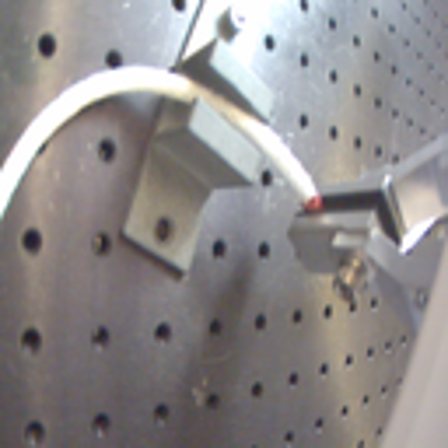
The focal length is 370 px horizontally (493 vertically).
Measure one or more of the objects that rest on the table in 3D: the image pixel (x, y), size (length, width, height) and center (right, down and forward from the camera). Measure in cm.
gray metal bracket: [194, 155], [4.0, 2.9, 2.9], [-1.2, -0.9, 12.8] cm

